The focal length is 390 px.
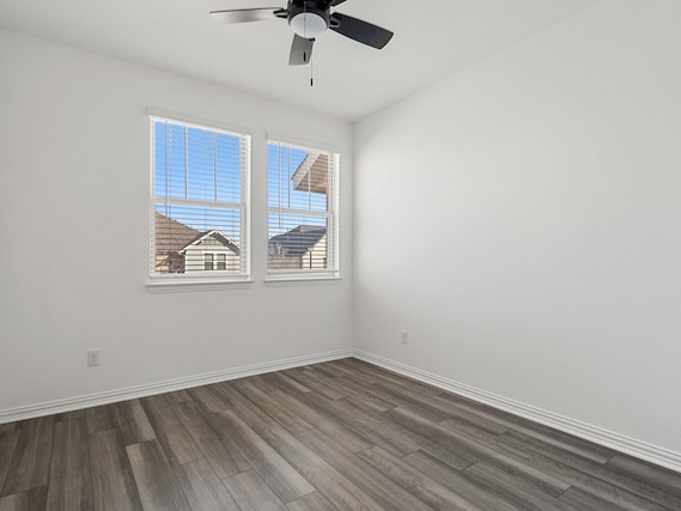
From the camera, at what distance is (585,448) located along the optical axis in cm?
239

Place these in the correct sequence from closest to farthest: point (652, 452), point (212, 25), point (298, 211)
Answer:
1. point (652, 452)
2. point (212, 25)
3. point (298, 211)

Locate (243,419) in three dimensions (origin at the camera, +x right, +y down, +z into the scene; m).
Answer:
(-0.69, 1.17, 2.80)

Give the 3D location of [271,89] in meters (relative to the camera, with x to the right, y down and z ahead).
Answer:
(-0.66, -1.58, 3.71)

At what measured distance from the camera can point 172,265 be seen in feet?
11.4

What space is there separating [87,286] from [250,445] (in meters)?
1.80

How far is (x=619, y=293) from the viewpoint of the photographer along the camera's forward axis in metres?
2.39

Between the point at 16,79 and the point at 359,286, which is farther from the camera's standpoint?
the point at 359,286

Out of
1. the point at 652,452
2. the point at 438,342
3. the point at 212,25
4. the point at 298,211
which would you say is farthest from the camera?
the point at 298,211

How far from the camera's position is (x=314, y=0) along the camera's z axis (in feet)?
6.69

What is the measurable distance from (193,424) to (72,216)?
181 centimetres

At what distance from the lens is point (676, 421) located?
2.17 metres

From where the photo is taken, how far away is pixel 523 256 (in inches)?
114

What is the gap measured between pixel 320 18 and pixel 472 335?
2567mm

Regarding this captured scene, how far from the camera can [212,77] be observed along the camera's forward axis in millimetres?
3472

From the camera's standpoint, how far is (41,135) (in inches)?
112

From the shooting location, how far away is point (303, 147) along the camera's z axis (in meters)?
4.25

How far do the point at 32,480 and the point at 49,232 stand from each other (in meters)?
1.68

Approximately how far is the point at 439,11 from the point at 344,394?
2933mm

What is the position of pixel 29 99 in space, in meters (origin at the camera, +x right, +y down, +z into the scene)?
(-2.25, -1.12, 2.82)

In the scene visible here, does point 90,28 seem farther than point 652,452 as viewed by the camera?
Yes

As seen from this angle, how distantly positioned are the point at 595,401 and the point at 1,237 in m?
4.12

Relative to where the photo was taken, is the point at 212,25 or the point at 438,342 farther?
the point at 438,342
